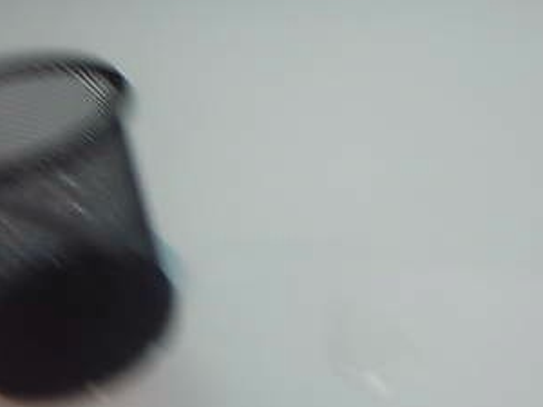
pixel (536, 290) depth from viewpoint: 34 centimeters.
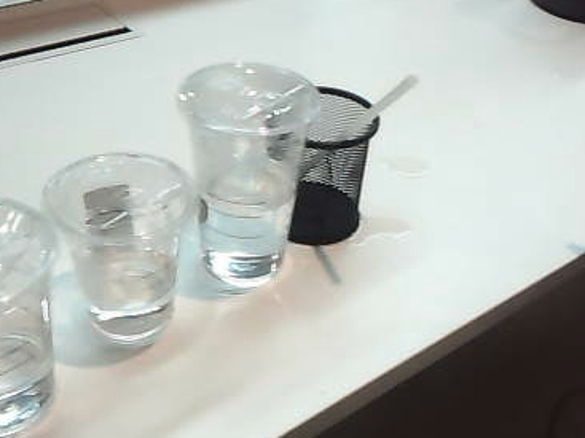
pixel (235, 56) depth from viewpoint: 85 centimeters.
